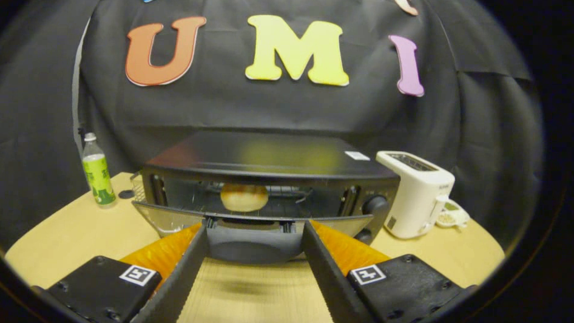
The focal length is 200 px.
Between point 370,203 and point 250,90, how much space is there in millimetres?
506

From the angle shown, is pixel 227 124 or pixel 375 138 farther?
pixel 375 138

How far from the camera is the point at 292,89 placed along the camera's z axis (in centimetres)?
59.0

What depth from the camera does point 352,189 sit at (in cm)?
23.3

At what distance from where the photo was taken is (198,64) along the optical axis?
0.515 meters

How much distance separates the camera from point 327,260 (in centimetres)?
9.4

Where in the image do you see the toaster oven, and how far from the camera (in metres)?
(266, 181), 0.209 metres

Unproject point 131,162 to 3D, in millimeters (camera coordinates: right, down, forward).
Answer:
(-554, 9, 554)

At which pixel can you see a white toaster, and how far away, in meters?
(415, 192), 0.311 meters

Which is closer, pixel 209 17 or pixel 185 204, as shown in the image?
pixel 185 204

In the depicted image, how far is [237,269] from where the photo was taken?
26.5 centimetres

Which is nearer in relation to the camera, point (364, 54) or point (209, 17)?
point (209, 17)

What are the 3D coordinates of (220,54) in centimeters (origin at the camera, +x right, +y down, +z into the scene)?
(-20.0, -39.4, 52.4)

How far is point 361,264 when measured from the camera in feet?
0.283

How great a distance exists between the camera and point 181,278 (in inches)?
2.85

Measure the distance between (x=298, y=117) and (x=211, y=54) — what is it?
37.3 cm

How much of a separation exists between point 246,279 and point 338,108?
1.953ft

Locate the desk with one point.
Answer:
[64, 238]

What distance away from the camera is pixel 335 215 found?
0.259 metres

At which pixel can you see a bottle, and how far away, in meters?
(97, 170), 0.290 meters

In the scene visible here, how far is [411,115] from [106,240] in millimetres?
1050
